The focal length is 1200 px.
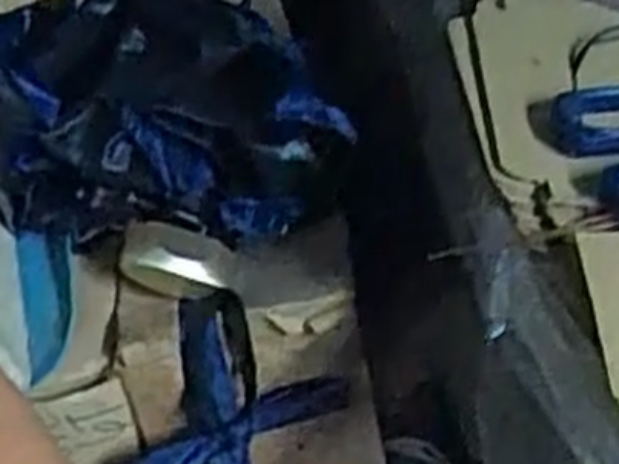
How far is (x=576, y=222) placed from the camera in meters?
0.434

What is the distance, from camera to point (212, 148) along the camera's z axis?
21.57 inches

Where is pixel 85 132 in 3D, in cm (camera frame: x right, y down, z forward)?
(-9.8, -4.3, 53.6)

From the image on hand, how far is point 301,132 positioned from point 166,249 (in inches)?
3.15

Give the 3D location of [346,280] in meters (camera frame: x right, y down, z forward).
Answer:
(0.016, 0.021, 0.528)

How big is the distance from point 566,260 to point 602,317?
3.4 centimetres

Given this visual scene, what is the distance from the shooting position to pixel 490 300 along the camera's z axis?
0.440 m

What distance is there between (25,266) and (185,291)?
3.80 inches

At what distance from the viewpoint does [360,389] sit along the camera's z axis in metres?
0.551

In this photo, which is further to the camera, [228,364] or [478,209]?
[228,364]

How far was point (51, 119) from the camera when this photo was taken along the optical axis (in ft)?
1.717

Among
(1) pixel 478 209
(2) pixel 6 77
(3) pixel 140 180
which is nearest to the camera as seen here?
(1) pixel 478 209

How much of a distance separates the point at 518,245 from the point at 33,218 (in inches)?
10.08

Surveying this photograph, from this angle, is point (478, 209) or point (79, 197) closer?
point (478, 209)

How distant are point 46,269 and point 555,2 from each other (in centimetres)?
27.5

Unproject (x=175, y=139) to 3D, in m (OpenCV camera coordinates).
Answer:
(-0.060, -0.041, 0.543)

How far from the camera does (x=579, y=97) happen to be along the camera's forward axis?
47.6 cm

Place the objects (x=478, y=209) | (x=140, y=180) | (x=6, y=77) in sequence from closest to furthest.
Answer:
(x=478, y=209) < (x=6, y=77) < (x=140, y=180)

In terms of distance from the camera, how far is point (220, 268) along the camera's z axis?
55.6cm

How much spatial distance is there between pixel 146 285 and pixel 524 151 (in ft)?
0.626

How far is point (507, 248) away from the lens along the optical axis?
1.463ft

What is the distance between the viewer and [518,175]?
44.8 centimetres

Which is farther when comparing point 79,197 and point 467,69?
point 79,197
